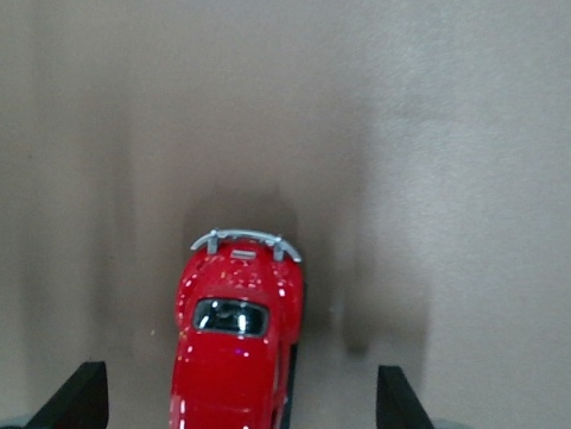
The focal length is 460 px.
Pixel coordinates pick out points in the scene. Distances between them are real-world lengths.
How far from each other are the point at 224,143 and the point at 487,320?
117mm

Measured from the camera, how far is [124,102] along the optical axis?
16.8 centimetres

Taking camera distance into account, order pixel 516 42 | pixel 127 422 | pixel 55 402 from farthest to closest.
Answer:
pixel 127 422, pixel 516 42, pixel 55 402

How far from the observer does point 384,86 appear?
16.1cm

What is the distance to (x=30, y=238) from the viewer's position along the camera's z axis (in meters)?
0.179

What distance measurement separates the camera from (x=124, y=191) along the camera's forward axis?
17.3cm

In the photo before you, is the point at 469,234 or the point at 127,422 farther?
the point at 127,422

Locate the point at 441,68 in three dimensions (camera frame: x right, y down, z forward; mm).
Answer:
(54, -51, 159)

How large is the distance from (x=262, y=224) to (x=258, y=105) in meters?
0.043

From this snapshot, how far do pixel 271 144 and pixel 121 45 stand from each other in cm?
6.6

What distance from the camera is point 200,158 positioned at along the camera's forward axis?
0.556ft

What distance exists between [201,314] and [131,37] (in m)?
0.103

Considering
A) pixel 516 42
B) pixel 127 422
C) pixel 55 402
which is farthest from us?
pixel 127 422

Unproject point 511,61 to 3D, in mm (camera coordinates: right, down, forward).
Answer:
(77, -52, 157)

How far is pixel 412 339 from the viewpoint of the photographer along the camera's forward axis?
0.174 metres

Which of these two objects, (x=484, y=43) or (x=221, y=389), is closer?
(x=221, y=389)

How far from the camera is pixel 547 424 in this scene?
17.5 centimetres

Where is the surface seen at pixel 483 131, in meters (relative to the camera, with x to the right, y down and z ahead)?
(0.069, -0.029, 0.161)

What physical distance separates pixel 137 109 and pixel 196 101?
0.074 feet

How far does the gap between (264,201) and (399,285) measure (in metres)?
0.059

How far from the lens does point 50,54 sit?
6.60 inches

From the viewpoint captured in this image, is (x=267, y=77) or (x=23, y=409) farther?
(x=23, y=409)

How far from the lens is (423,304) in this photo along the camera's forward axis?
17.2 cm
